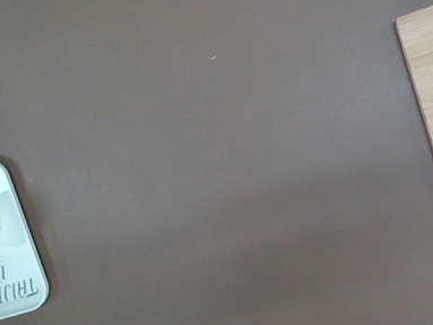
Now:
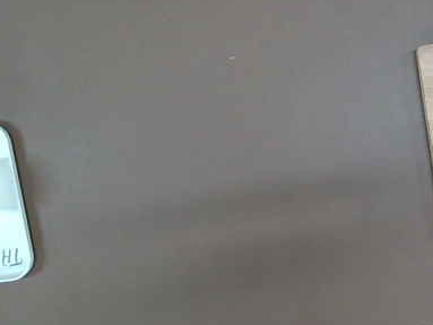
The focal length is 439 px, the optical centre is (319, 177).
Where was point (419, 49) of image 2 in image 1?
[398, 20]
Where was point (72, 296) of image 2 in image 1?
[92, 317]
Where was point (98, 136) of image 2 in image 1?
[93, 156]
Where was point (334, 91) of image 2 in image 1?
[319, 75]
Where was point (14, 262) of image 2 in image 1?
[30, 292]
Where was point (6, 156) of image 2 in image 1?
[6, 190]
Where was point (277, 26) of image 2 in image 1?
[253, 19]
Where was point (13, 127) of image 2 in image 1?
[8, 160]
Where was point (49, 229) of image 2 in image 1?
[59, 255]
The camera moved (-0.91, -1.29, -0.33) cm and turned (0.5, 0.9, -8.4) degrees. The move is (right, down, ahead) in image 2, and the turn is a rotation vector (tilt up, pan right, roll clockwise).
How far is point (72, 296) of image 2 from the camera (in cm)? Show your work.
Same point in image 1: (92, 317)
Lens distortion: small
Corrected for the turn = (92, 317) rotated by (-0.5, -0.9, 8.4) degrees = (64, 287)
Shift in y = 287 - 296 = -9 px, too small to triangulate
Estimated depth: about 60.2 cm
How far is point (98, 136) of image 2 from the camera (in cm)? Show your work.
Same point in image 1: (93, 156)
Lens distortion: small
Corrected for the turn = (93, 156) rotated by (-0.5, -0.9, 8.4) degrees = (90, 126)
Shift in y = 126 - 136 = -10 px
Pixels from centre = 126 - 177 = -51 px
Depth = (focal length * move down - pixels from centre * move ahead) / shift = (439 * (-1.29) - (-51) * (-0.33)) / (-10) = (-566.31 - 16.83) / (-10) = -583.14 / (-10) = 58.3 cm
